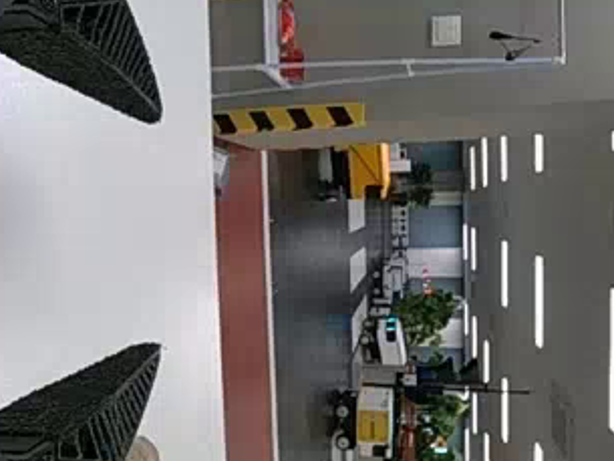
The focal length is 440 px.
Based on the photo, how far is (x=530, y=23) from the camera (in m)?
1.753

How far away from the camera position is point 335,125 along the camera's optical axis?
203.5 cm

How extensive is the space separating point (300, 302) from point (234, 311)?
58.39 inches

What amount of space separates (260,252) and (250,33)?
1.495 m

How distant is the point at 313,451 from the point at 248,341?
2098 millimetres

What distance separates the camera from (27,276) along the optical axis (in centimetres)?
25.9

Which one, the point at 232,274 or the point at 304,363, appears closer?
the point at 232,274

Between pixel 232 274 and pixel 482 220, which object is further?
pixel 482 220

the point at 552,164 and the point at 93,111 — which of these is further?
the point at 552,164

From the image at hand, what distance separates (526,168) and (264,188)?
5064 millimetres

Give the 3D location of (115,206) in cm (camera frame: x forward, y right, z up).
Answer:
(33.0, -14.0, 1.8)

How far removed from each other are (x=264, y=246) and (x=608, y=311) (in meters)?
3.093

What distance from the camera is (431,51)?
6.112ft

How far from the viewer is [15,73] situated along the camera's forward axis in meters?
0.253

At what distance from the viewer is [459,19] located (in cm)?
182.4

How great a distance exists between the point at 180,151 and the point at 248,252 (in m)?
2.479

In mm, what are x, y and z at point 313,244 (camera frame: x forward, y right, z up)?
(4548, 69, -147)

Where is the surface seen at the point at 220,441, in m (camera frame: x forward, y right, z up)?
(0.485, -0.095, -0.234)

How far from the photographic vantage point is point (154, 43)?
373 millimetres

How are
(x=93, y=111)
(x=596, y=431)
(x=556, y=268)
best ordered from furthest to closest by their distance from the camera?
(x=556, y=268), (x=596, y=431), (x=93, y=111)

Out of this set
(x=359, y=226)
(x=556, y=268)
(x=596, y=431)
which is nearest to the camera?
(x=596, y=431)

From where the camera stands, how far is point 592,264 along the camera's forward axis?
404.8 cm

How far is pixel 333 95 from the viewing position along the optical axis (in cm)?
198.1
